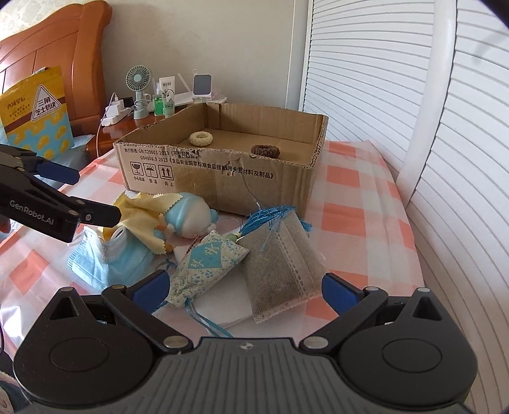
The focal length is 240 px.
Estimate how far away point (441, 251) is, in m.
0.268
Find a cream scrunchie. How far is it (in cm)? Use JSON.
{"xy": [201, 138], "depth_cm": 41.8}
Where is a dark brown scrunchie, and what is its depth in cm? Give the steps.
Position in the image: (265, 150)
Opposite edges: (251, 147), (280, 153)
Apparent size = sqrt((280 - 251)**2 + (153 - 147)**2) = 30 px
Actual size ~ 4.4 cm
Depth = focal length * actual size / apparent size = 240 * 4.4 / 30 = 35.2 cm
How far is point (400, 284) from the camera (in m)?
0.197
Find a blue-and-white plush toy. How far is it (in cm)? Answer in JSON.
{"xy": [191, 217], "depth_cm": 22.5}
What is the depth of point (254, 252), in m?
0.192
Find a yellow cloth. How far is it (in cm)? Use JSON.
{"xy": [143, 210], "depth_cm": 22.9}
